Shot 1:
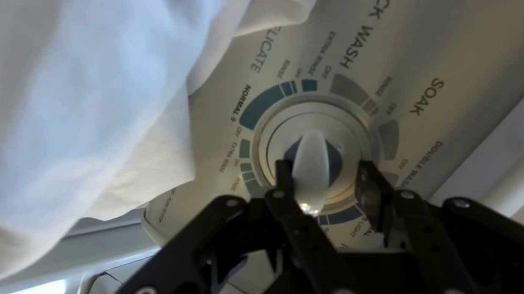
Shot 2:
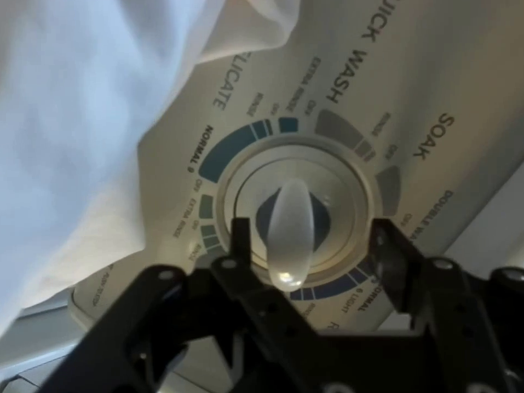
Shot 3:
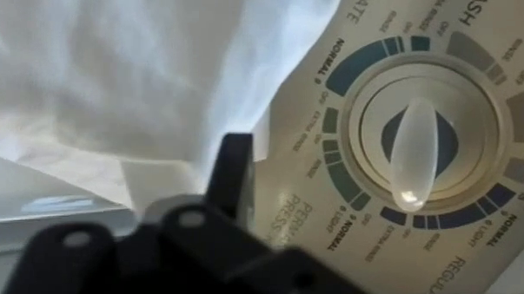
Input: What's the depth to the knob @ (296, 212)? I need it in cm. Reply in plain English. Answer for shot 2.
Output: I'd estimate 16.3 centimeters.
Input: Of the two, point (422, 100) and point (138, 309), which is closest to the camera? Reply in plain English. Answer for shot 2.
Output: Going with point (138, 309).
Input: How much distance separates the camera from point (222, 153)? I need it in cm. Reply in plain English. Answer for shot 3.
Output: That's 14.3 centimeters.
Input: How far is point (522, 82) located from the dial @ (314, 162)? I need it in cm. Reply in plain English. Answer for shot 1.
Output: Around 9.9 centimeters, point to point.
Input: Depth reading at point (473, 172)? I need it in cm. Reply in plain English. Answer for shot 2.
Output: It's 16.7 centimeters away.
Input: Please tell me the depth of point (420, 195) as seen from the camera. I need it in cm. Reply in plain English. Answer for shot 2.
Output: It's roughly 17.2 centimeters from the lens.
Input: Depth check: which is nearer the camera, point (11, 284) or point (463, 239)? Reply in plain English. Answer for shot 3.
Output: Point (11, 284) is closest.
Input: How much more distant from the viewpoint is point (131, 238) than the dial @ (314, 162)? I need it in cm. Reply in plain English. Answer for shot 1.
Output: I'd say 16.2 centimeters.
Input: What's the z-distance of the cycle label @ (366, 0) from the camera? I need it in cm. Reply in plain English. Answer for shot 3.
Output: I'd estimate 25.5 centimeters.
